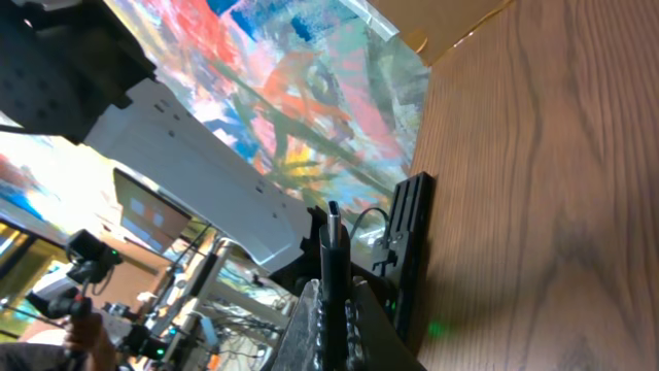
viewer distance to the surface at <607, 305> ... 23.7 cm.
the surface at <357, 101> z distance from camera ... 93.4 cm.
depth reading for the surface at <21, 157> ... 229.2 cm.
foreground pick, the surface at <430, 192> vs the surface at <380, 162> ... The surface at <430, 192>.
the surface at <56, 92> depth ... 21.5 cm.
